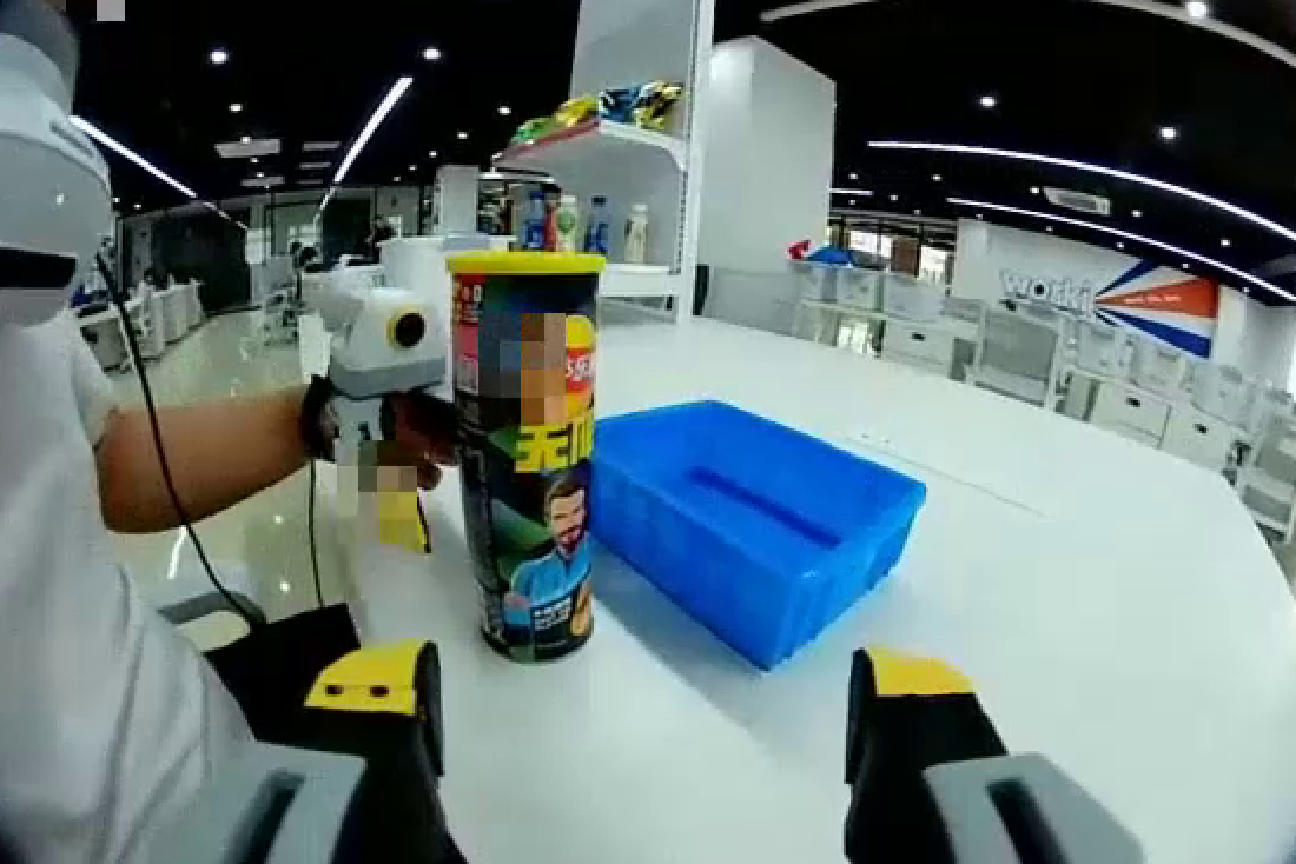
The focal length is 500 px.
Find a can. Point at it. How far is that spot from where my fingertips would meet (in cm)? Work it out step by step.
Where the fingertips would meet: pixel (691, 615), depth ~ 12.8 cm
Can: pixel (521, 304), depth ~ 17.5 cm
Forward = object depth - fingertip depth = 17.5 - 12.8 = 4.7 cm
Right of the fingertips ~ -5.8 cm
Down from the fingertips ~ -9.5 cm
Distance = sqrt(forward**2 + right**2 + down**2) = sqrt(4.7**2 + (-5.8)**2 + (-9.5)**2) = 12.1 cm
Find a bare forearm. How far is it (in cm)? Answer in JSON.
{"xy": [225, 434], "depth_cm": 26.1}
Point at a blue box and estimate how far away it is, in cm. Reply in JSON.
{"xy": [757, 523], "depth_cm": 39.6}
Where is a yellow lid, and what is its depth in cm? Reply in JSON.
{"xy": [474, 260], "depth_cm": 17.1}
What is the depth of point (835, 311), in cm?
266.5
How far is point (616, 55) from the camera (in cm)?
140.0
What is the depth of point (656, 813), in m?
0.160
